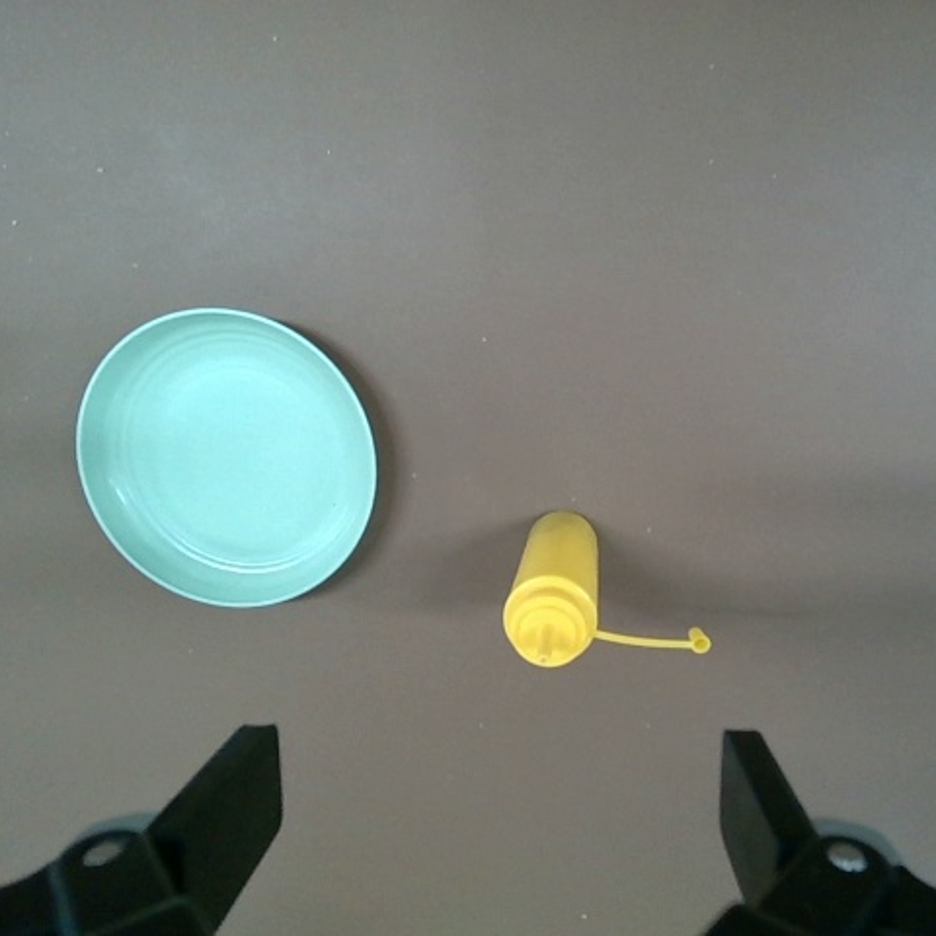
Work out how far the gripper fingertips are from the mint-green plate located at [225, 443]. Answer in mm. Reply in plain English. Answer: Approximately 410 mm.
Please say if the yellow squeeze bottle is on the left or right of the tool. Reply in plain English. Answer: From what I can see, right.
how far forward must the claw go to be level with the yellow squeeze bottle
Answer in mm. Reply in plain English. Answer: Roughly 203 mm ahead of the tips.
